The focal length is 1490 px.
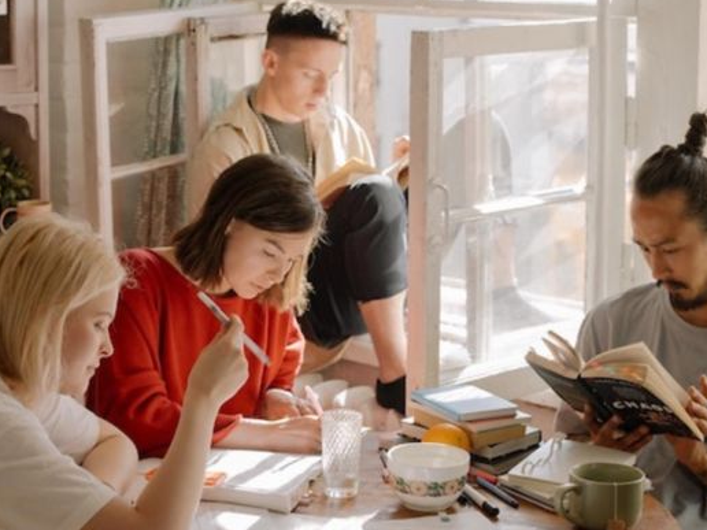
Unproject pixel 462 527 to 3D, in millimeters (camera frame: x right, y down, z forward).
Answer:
(151, 365, 2065)

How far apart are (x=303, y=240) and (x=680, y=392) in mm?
712

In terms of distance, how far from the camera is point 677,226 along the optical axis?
248 centimetres

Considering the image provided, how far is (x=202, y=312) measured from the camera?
8.62 ft

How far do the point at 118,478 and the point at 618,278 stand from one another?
1.87m

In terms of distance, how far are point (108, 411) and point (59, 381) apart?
51cm

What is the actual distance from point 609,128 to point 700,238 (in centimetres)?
113

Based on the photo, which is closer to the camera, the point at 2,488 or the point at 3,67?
the point at 2,488

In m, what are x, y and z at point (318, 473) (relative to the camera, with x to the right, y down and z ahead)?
(-0.05, 0.32, 2.25)

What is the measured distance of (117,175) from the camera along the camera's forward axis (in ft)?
12.6

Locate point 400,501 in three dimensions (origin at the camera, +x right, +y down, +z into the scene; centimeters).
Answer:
(7, 34, 216)

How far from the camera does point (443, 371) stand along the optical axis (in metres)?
3.44

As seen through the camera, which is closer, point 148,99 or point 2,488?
point 2,488

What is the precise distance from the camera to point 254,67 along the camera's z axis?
411cm

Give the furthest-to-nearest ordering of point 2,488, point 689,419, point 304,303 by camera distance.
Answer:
point 304,303, point 689,419, point 2,488

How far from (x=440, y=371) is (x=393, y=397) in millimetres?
254

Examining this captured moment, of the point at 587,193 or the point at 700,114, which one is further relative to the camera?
the point at 587,193

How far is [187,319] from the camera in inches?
103

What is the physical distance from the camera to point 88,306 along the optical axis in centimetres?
194

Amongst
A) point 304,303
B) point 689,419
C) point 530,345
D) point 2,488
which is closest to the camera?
point 2,488

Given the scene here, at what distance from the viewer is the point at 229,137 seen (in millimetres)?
3794

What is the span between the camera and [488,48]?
3.31 m

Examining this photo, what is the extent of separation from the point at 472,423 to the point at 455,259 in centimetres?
109
